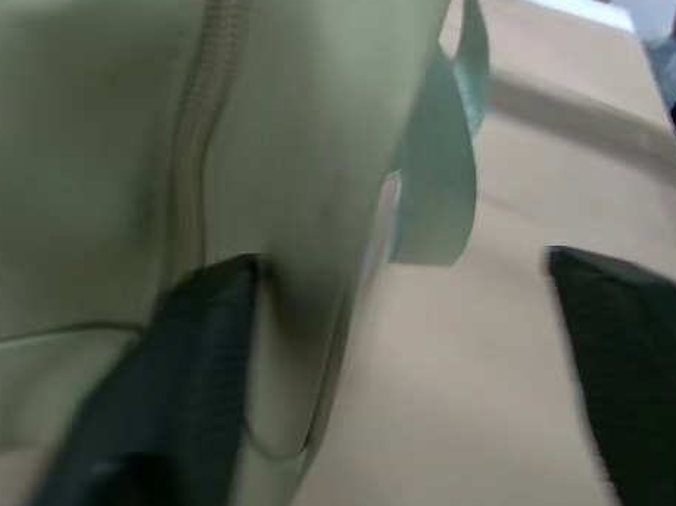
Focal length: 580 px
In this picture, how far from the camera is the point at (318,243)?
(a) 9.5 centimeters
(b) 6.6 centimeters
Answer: a
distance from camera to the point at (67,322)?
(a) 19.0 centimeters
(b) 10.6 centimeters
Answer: b
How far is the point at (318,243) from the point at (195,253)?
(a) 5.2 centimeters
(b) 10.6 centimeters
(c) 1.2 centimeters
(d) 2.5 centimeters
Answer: d
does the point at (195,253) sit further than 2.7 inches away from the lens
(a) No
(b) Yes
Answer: b
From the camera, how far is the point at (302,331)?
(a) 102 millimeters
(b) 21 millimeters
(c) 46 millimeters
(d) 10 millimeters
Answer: a
